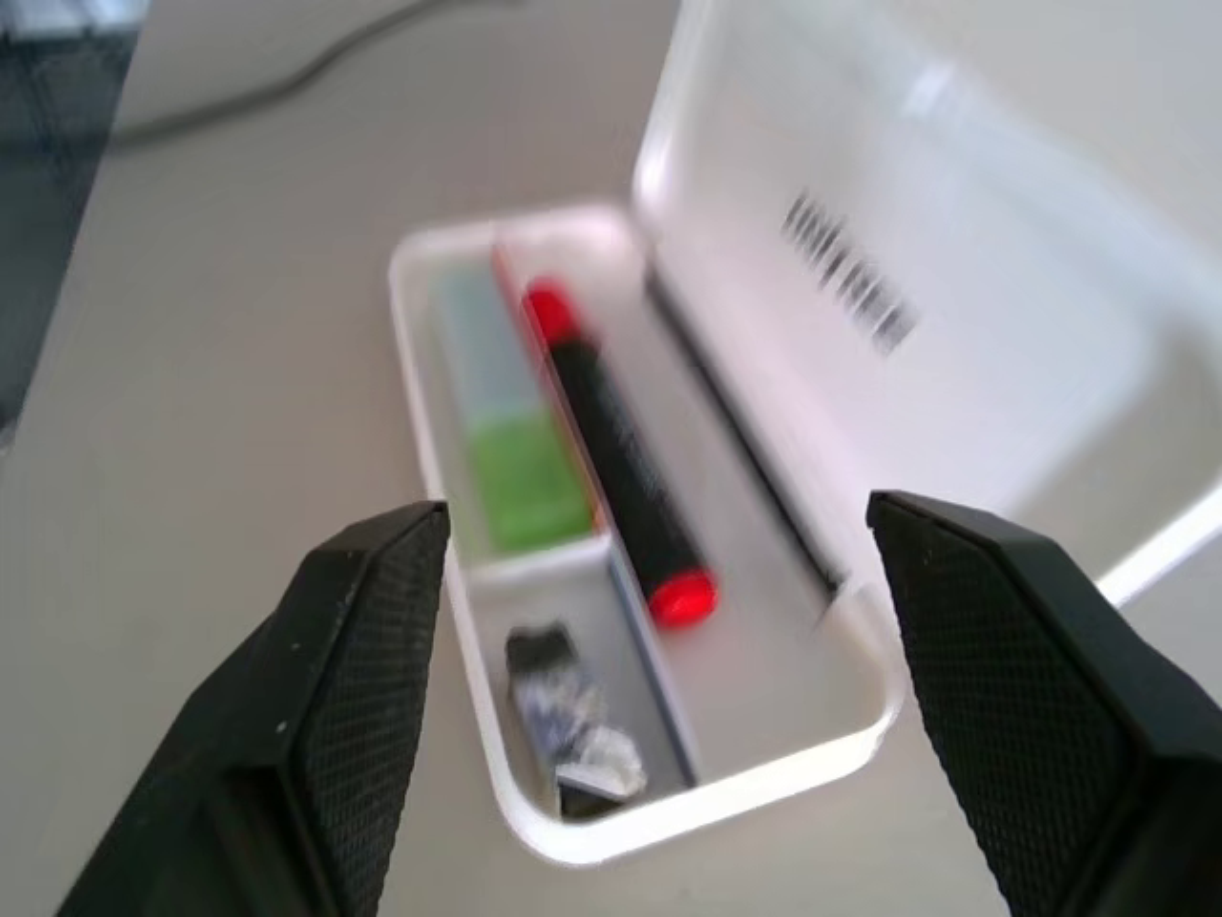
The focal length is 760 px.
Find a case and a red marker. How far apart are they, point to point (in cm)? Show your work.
Case: pixel (860, 285), depth ≈ 17.1 cm
Red marker: pixel (669, 564), depth ≈ 17.3 cm
Offset across the image ≈ 7.7 cm
Depth offset = 17.3 − 17.1 = 0.2 cm
Straight-line distance = √(offset across the image² + depth offset²) = √(7.7² + 0.2²) = 7.7 cm
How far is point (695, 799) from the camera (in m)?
0.143
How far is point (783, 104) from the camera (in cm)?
18.9
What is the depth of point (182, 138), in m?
0.331
